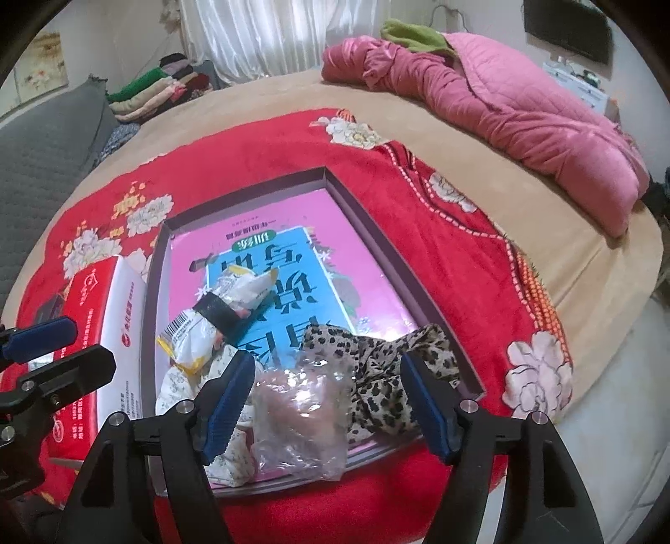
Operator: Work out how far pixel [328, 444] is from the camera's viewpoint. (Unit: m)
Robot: 0.115
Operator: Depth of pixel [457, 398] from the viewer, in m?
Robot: 0.078
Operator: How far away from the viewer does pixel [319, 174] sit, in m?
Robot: 0.309
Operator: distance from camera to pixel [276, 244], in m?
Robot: 0.264
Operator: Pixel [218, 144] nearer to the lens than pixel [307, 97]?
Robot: Yes
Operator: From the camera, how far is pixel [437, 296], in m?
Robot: 0.200
